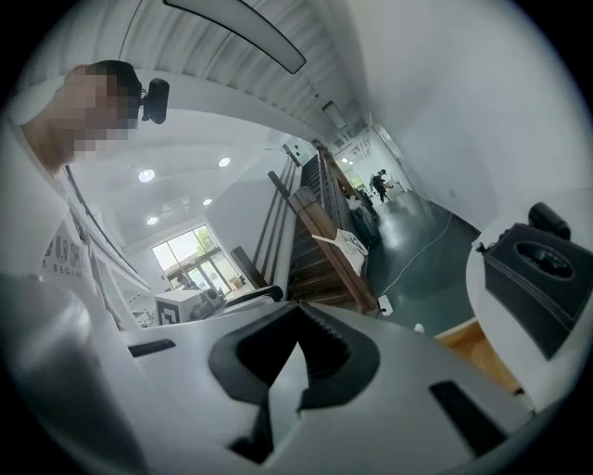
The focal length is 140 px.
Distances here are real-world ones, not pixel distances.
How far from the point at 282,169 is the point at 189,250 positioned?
626.9cm

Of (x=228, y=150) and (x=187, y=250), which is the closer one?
(x=228, y=150)

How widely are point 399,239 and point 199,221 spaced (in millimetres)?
8722

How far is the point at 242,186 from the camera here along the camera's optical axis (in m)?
2.738

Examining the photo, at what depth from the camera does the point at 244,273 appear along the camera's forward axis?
1.921 m

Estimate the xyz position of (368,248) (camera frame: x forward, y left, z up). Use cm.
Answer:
(220.2, -118.8, -24.4)

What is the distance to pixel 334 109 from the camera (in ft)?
5.774

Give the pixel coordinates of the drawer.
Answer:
(477, 357)

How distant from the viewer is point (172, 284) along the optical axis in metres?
5.093

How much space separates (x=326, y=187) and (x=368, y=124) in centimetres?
302.7

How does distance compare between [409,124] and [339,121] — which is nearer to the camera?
[409,124]

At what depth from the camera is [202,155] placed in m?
4.124

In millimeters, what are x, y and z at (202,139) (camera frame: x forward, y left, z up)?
(3521, 3109, 3069)

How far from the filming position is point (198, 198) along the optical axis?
5963 mm

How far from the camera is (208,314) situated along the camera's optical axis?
7.02 inches

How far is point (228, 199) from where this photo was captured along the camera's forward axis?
7.701 ft

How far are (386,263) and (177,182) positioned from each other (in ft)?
22.226

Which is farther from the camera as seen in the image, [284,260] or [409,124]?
[284,260]
